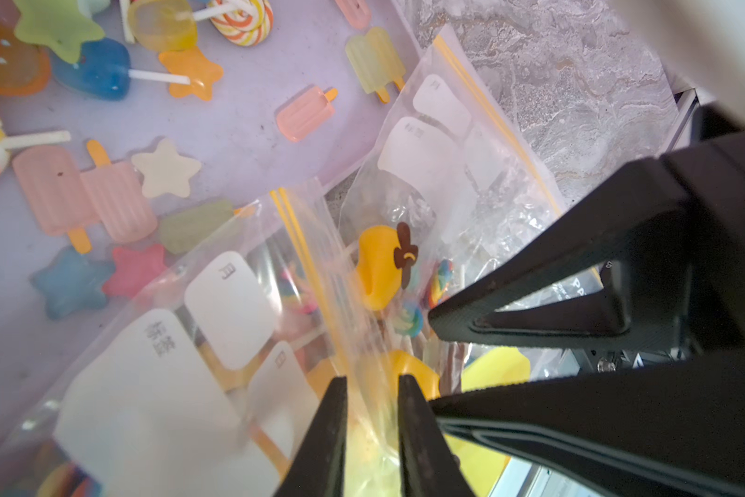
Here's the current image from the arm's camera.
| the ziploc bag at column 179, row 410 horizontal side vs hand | left |
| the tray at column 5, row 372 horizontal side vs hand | left |
